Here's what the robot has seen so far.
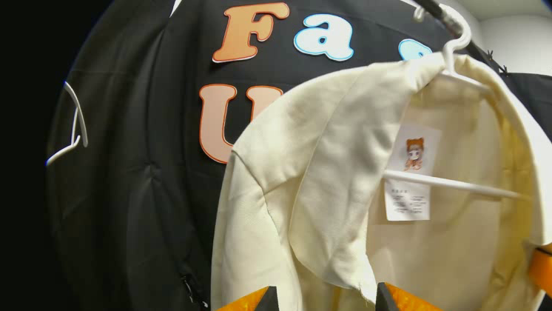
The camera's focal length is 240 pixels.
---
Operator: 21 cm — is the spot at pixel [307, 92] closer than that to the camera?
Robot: Yes
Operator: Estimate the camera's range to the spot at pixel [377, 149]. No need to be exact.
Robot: Roughly 13 cm
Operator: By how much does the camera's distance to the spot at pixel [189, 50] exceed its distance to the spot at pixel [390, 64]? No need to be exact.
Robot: Roughly 64 cm
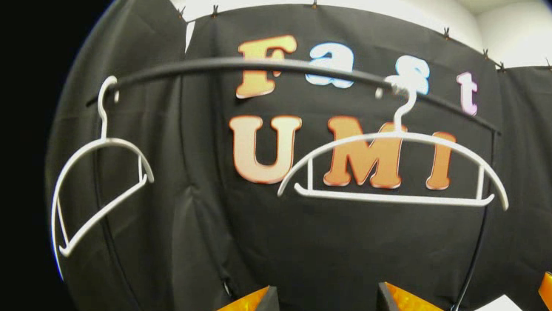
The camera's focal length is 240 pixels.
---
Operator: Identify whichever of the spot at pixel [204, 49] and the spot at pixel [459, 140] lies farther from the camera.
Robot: The spot at pixel [204, 49]
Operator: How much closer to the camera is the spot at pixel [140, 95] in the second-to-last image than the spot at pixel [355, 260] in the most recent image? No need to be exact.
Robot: 12 cm
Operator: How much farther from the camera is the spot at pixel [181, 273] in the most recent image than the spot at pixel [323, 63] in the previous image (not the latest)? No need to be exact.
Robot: 18 cm
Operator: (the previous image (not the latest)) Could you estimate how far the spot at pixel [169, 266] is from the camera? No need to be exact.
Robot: Roughly 84 cm
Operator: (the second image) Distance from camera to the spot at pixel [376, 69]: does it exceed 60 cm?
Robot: Yes
